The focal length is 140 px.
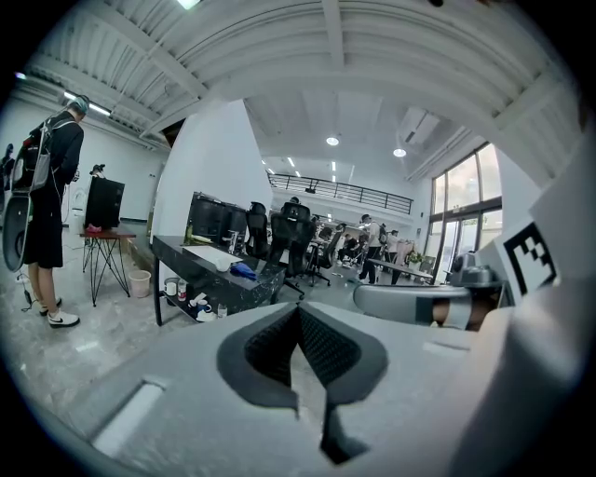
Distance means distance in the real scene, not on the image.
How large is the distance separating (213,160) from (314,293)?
8.792ft

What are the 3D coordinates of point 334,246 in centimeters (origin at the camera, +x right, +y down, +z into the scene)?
(63.2, 17.6, 234.6)

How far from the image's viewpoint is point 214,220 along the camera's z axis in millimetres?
1973

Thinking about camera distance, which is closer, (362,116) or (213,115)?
(213,115)

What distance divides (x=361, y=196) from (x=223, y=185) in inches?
235.30

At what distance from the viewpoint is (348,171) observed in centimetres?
635.9

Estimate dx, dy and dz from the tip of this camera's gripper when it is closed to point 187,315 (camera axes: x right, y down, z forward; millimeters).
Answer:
(-838, 546, 706)

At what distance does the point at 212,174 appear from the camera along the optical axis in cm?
204.4

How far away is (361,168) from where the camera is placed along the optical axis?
6122mm

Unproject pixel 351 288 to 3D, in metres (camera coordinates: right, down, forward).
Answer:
(1.042, 1.015, 2.532)

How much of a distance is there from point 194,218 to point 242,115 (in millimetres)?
2711

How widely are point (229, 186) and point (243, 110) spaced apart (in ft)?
6.46

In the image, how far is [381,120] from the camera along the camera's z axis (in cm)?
375.1

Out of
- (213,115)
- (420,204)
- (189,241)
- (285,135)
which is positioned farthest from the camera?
(285,135)

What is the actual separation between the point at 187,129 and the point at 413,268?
10.962 ft

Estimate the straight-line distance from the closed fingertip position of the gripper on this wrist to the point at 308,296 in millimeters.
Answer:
1855

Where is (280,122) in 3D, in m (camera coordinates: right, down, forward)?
(-0.771, -5.178, 5.348)

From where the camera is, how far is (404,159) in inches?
191.96

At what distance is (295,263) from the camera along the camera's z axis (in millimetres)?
1572

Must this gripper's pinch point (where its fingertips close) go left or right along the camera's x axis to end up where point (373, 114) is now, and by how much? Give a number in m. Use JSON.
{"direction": "right", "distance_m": 2.668}

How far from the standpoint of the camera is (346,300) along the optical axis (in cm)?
193.3

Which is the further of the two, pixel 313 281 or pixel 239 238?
pixel 239 238

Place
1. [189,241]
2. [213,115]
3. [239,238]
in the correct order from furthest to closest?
[239,238]
[213,115]
[189,241]

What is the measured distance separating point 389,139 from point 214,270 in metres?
6.89

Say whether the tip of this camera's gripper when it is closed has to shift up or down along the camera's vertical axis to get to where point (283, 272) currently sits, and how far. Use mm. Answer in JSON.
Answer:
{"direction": "down", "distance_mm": 214}

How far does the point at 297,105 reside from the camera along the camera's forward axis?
4.30 meters

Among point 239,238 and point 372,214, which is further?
point 372,214
